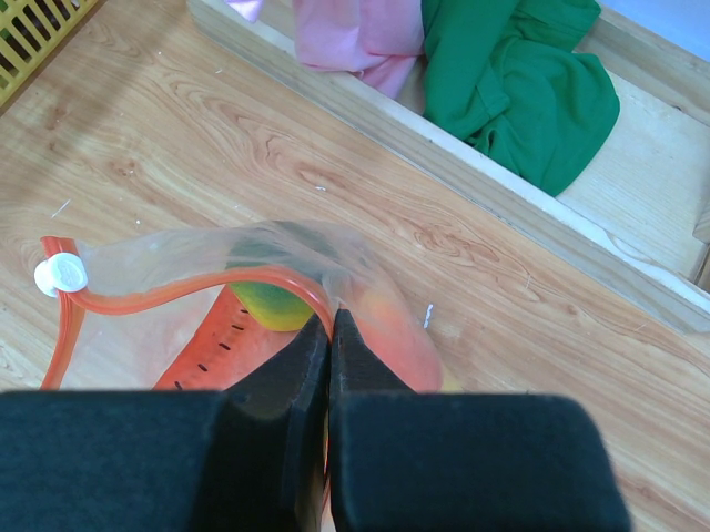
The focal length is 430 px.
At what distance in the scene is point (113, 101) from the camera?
42.0cm

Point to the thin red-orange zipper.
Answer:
(105,303)

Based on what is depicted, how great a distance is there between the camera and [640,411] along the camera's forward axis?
0.38m

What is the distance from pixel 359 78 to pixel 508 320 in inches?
10.24

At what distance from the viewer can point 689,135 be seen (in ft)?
1.47

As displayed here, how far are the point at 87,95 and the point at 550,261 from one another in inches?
18.80

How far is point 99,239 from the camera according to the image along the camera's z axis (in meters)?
0.38

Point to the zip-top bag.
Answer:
(183, 258)

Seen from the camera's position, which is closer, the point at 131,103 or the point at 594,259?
the point at 594,259

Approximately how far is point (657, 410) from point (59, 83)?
0.64 m

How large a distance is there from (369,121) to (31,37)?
1.064 ft

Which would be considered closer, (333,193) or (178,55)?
(333,193)

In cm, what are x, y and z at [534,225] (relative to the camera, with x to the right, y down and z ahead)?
(16.5, -3.4, 38.9)

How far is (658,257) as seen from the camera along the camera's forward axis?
0.41 meters

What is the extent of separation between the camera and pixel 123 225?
0.39 meters

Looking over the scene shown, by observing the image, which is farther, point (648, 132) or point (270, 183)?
point (648, 132)

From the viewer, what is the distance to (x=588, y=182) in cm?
42.6

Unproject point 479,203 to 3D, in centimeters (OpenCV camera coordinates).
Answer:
(12.2, -5.7, 41.0)

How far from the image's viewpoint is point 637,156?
0.44 meters
